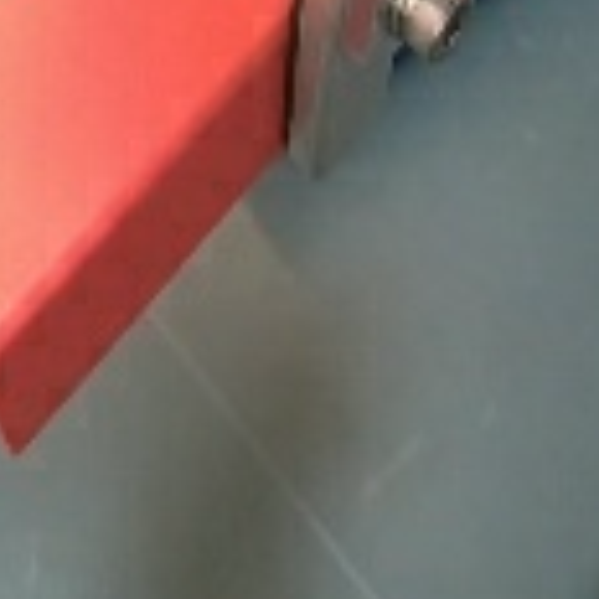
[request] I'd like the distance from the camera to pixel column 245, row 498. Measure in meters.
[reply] About 0.282 meters.
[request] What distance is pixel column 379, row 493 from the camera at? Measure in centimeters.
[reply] Roughly 28.7 centimeters from the viewpoint.
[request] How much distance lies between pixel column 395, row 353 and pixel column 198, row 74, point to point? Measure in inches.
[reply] Just about 7.8 inches.
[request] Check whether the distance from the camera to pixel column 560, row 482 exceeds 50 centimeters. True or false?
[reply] False
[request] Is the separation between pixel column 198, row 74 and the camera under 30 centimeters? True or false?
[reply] True
